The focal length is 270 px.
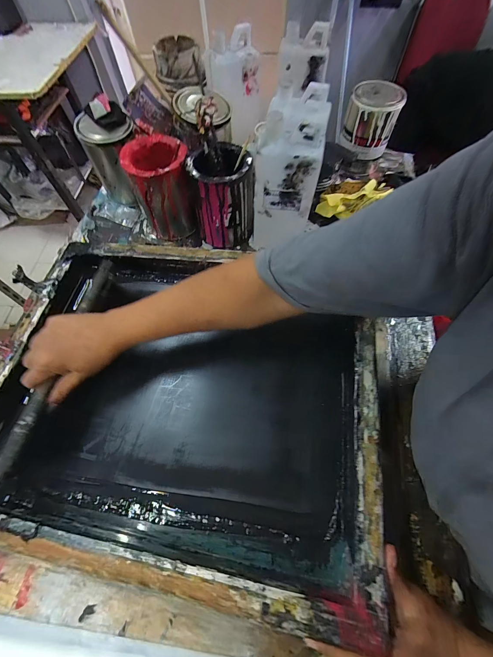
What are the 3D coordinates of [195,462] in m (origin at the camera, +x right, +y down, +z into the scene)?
(-0.067, 0.175, 0.356)

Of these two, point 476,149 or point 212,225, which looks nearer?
point 476,149

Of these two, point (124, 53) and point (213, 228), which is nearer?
point (213, 228)

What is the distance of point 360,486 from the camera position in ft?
0.970

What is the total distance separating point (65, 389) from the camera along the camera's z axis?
1.196 ft

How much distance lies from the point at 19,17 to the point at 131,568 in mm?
2524

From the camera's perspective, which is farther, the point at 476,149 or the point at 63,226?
the point at 63,226

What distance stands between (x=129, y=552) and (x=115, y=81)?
2541mm

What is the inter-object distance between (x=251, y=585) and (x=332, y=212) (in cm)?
57.3

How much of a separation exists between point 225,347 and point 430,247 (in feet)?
1.118

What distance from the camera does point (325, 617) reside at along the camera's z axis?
0.250m

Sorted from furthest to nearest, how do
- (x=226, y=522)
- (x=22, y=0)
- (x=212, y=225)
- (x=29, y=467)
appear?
(x=22, y=0) > (x=212, y=225) > (x=29, y=467) > (x=226, y=522)

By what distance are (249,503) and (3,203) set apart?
2.406 metres

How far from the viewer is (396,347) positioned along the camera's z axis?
47.4cm

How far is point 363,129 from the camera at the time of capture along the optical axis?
59.4 cm

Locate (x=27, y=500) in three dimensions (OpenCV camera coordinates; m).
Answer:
(-0.290, 0.227, 0.360)

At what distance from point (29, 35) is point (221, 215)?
2.066 meters

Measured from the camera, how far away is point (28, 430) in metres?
0.334

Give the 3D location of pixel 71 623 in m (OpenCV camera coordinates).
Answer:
(-0.208, 0.349, 0.321)

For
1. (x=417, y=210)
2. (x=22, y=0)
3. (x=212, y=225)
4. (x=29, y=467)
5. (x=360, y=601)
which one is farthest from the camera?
(x=22, y=0)

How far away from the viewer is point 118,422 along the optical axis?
396 mm

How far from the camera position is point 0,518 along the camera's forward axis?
32.0 centimetres

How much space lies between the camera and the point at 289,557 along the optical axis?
0.304m
